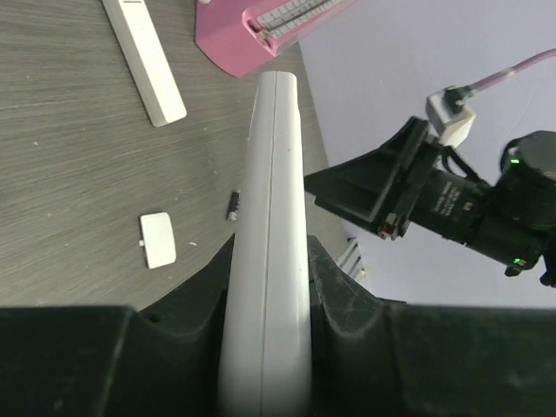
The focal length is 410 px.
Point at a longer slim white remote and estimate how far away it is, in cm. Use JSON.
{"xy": [165, 113], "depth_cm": 39.5}
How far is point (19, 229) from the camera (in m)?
0.278
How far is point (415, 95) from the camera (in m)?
0.752
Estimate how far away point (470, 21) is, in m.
0.688
